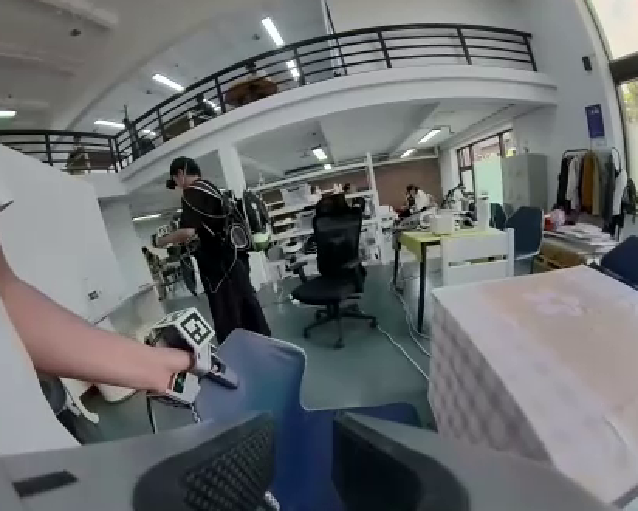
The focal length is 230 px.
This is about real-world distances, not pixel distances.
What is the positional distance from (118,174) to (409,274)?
5596 millimetres

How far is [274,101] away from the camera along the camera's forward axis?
3195mm

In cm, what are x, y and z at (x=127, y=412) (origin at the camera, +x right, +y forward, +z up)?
(-157.4, 128.8, -121.0)

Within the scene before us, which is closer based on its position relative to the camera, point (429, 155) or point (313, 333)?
point (313, 333)

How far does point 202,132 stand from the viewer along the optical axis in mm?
3401

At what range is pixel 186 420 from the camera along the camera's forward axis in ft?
3.993

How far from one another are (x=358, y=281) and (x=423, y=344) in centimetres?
68.9

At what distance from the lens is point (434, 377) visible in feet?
2.192

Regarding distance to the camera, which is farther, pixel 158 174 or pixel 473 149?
pixel 473 149

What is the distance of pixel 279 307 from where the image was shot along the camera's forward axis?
9.327 feet

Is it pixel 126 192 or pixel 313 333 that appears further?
pixel 126 192

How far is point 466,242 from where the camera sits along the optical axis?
0.966m

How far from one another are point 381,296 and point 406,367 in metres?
1.242

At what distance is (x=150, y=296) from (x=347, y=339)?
6.672ft

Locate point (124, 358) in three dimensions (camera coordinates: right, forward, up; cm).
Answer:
(-28.2, 25.4, -13.7)

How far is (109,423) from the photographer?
3.806 feet

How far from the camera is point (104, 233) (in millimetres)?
2114

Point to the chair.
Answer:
[281, 404]
